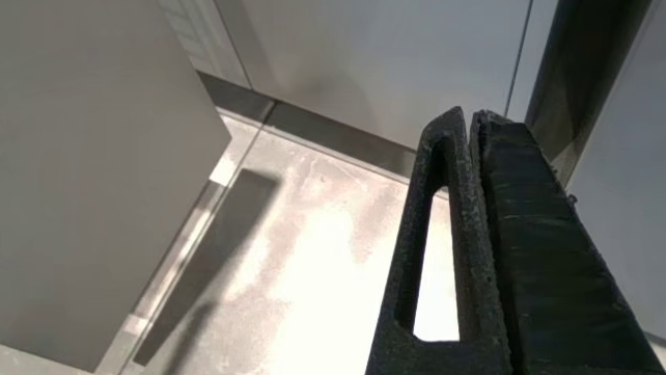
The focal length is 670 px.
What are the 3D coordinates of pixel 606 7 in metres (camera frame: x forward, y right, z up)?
(0.452, 0.195, 0.128)

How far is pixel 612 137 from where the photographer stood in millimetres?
448

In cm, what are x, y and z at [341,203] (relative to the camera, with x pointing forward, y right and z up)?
(90.6, 1.5, -2.0)

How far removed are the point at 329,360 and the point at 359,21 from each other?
417 millimetres

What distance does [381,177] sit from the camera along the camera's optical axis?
0.918 metres

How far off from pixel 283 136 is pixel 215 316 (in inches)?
10.21

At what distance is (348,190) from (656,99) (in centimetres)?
55.5

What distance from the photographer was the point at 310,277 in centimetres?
86.9

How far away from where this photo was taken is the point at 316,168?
92.9 cm

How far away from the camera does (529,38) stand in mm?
541

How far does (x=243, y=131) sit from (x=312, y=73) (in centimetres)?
24.2

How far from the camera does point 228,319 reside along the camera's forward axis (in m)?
0.860

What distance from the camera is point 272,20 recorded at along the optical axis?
27.15 inches

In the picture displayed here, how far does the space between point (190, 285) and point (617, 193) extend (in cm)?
56.1

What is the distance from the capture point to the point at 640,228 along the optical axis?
0.546 meters

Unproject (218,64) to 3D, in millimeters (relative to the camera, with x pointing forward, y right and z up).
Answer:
(850, -139, 152)

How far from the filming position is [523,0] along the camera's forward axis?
0.501m
